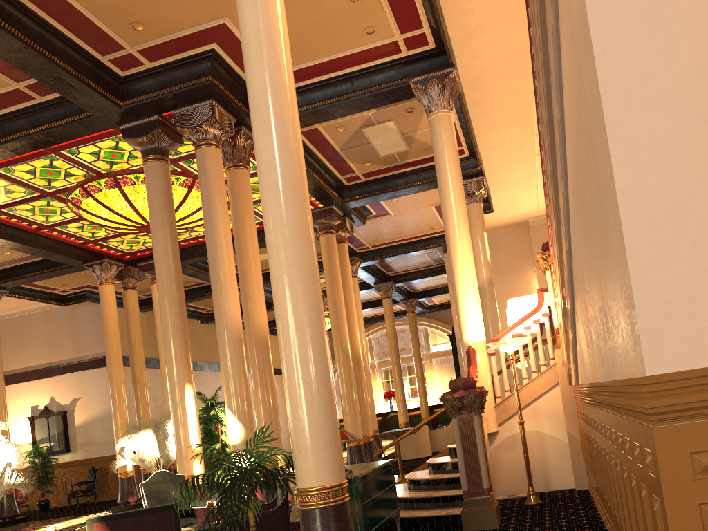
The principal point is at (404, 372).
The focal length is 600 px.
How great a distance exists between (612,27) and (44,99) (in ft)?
27.1

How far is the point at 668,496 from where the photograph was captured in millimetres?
2328

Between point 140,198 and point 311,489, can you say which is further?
point 140,198

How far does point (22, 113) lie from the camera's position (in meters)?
8.24

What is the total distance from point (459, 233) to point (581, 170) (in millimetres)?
4796

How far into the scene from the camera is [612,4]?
2.45m

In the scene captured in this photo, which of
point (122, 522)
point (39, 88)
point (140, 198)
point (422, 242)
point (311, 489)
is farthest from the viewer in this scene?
point (422, 242)

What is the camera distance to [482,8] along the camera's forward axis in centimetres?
775

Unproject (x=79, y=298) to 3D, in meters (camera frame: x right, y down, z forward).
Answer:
(-9.49, -2.18, 17.65)

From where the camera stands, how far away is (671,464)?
233 centimetres

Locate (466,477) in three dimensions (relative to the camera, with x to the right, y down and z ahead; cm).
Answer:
(70, 111, 635)

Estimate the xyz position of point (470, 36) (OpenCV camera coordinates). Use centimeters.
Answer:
(89, -464, 830)

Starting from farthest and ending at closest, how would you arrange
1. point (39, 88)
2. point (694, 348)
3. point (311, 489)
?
point (39, 88), point (311, 489), point (694, 348)

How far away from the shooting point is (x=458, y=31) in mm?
8144

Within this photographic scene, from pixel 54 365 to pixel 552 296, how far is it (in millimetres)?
16696

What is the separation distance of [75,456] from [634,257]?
1958 cm

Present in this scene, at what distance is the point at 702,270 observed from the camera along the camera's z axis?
2340 mm

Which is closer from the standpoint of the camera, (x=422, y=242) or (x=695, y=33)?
(x=695, y=33)

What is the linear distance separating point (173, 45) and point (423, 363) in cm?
2296

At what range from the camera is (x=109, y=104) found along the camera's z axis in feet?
25.9

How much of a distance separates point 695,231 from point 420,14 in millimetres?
6528

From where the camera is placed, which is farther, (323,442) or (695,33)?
(323,442)

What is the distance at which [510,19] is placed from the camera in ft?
26.4
